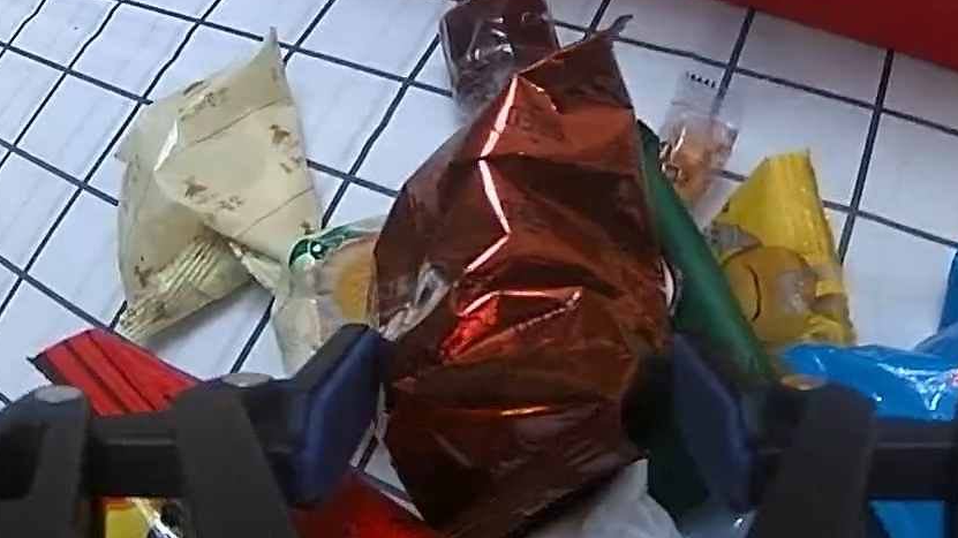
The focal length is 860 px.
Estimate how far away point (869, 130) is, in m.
0.241
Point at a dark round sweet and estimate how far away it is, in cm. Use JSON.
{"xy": [497, 37], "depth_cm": 24.7}
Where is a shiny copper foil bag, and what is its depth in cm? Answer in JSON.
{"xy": [535, 282], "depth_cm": 13.4}
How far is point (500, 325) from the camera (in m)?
0.131
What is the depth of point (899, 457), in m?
0.084
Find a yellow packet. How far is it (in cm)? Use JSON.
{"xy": [777, 248], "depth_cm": 18.4}
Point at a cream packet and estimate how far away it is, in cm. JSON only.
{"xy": [212, 190], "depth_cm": 22.5}
